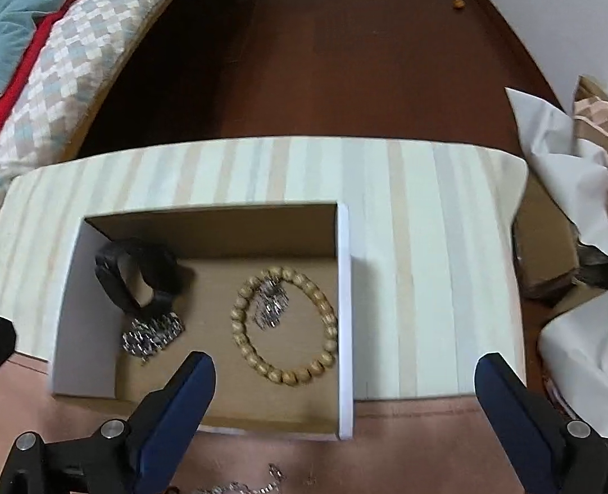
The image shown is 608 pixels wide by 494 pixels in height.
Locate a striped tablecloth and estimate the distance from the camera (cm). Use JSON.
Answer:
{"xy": [414, 239], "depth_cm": 24.3}

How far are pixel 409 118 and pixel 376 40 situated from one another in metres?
0.404

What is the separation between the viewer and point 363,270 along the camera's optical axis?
0.238m

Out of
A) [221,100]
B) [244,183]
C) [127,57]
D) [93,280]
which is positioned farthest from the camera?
[221,100]

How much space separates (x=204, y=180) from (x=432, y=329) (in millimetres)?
216

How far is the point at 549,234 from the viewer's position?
51.3cm

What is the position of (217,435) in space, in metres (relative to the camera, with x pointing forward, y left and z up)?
(0.202, 0.061, -0.124)

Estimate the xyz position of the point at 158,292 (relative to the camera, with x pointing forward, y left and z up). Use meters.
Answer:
(0.240, 0.109, -0.032)

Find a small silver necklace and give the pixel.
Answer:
(271, 303)

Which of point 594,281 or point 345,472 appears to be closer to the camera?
point 345,472

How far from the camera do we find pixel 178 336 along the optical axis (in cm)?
23.1

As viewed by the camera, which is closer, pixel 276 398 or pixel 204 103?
pixel 276 398

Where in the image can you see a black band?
[136, 275]

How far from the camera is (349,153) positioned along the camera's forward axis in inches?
11.02

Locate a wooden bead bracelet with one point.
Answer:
[284,329]

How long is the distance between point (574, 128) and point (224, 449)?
794mm

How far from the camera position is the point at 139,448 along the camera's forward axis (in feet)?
0.207

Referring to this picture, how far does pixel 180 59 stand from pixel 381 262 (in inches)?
48.13

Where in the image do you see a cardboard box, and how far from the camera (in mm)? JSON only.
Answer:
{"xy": [344, 306], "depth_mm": 158}

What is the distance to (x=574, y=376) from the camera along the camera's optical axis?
43.2cm

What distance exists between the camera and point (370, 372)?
209 millimetres

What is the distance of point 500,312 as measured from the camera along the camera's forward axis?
0.213 meters
